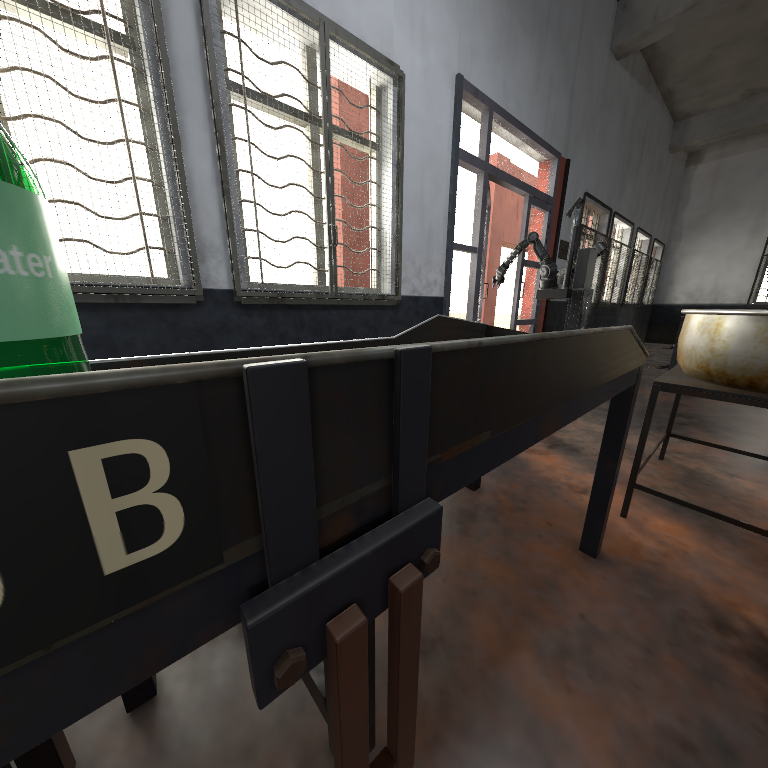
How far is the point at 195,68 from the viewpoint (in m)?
1.154

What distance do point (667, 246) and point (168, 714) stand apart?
9689mm

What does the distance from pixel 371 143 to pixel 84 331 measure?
69.96 inches

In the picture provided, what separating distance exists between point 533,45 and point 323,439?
12.292ft

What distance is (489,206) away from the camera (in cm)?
287.4

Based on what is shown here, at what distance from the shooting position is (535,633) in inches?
29.68

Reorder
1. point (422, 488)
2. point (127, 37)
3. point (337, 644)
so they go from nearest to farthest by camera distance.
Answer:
point (337, 644)
point (422, 488)
point (127, 37)

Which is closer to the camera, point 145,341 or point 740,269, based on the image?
point 145,341

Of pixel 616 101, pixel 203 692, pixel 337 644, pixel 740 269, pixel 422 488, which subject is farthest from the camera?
pixel 740 269

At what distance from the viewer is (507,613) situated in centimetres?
80.3

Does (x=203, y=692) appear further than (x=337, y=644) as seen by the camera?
Yes

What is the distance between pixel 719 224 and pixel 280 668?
31.141 feet

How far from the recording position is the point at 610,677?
0.665m

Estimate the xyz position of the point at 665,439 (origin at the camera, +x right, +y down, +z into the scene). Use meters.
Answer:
(1.520, 0.300, 1.584)

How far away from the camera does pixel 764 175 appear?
5.390 m

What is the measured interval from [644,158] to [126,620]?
23.001 feet

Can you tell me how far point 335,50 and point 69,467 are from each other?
2.214m

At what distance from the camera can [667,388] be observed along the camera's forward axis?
39.74 inches

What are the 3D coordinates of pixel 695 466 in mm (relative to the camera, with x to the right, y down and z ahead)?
(1647, 436, 1551)

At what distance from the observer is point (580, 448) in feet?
5.716

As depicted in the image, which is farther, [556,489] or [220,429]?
[556,489]

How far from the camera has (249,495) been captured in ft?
0.595

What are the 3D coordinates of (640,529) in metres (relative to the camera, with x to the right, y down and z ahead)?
(0.970, 0.550, 1.109)
